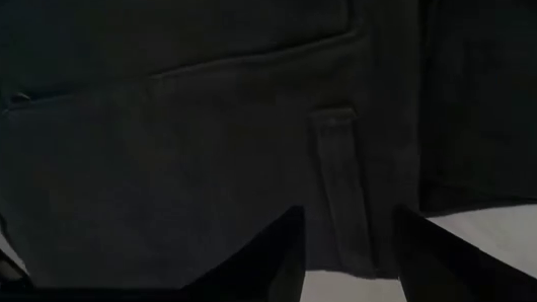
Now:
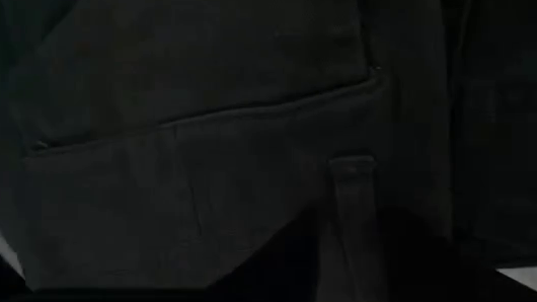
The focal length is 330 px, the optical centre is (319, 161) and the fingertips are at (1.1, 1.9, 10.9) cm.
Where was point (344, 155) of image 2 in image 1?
[325, 107]
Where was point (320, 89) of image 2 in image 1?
[307, 39]
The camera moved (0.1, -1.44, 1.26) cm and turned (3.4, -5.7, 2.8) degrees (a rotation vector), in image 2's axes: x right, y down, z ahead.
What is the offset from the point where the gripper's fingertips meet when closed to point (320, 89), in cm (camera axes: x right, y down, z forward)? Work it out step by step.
Same point in image 1: (307, 39)
Lens distortion: small
Corrected for the turn = (307, 39) rotated by (-3.4, 5.7, -2.8) degrees = (334, 61)
Disparity in y = 61 - 89 = -28 px
Pixels from centre = 61 - 161 = -100 px
Depth = (focal length * move down - pixels from centre * move ahead) / disparity = (330 * (-1.44) - (-100) * 1.26) / (-28) = (-475.2 - (-126)) / (-28) = -349.2 / (-28) = 12.5 cm
Right of the camera = (x - centre x) * depth / focal length = (320 - 319) * 12.5 / 330 = 0.0 cm
Down from the camera = (y - centre y) * depth / focal length = (89 - 161) * 12.5 / 330 = -2.7 cm
Offset = (right, down, depth) - fingertips = (0.0, -2.7, 12.5) - (1.1, 1.9, 10.9) = (-1.1, -4.6, 1.6) cm
If I closed now, would that point be between the fingertips? no
